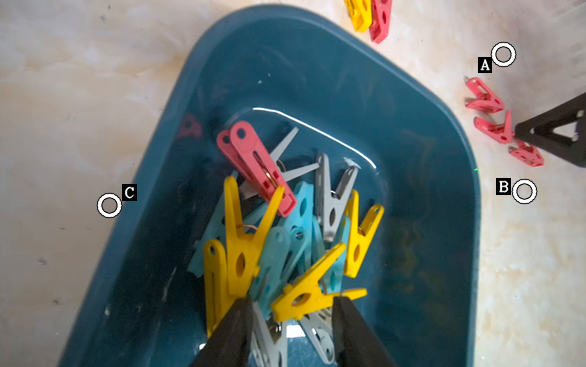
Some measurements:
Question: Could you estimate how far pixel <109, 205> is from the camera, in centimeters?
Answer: approximately 11.3 centimeters

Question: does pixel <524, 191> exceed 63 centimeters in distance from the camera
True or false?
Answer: false

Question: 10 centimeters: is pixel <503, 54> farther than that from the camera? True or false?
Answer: true

